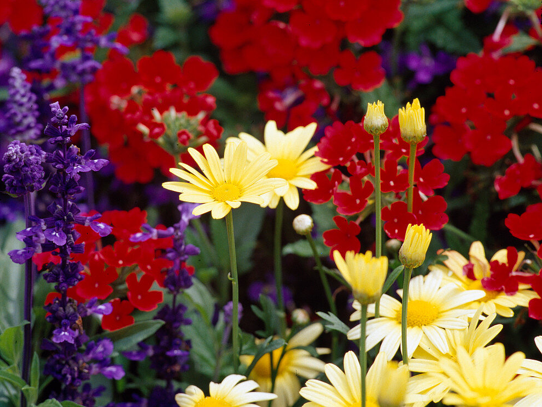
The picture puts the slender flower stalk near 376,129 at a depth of 32.8 centimetres.
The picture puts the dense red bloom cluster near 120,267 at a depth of 39.5 centimetres.
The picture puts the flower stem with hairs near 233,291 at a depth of 34.8 centimetres.
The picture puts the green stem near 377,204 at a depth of 33.7 centimetres.
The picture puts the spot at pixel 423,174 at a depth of 37.9 centimetres.
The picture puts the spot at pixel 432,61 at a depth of 54.9 centimetres.
